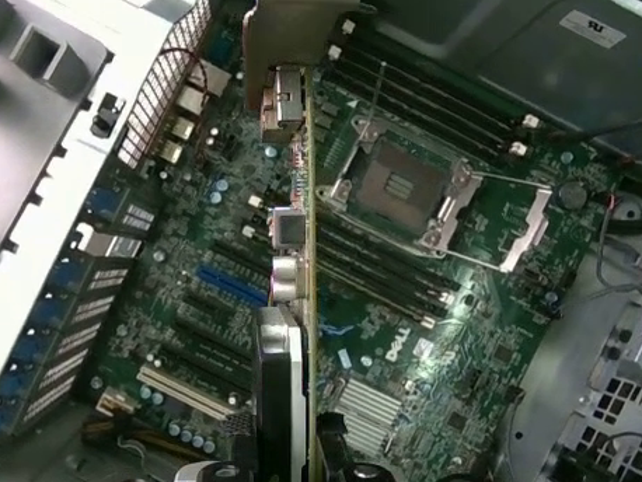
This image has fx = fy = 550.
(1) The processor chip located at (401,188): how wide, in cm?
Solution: 6 centimetres
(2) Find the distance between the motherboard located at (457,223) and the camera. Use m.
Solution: 0.38 metres
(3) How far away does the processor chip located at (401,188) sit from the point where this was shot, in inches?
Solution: 15 inches
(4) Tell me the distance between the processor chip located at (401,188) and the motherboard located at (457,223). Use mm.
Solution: 46 millimetres
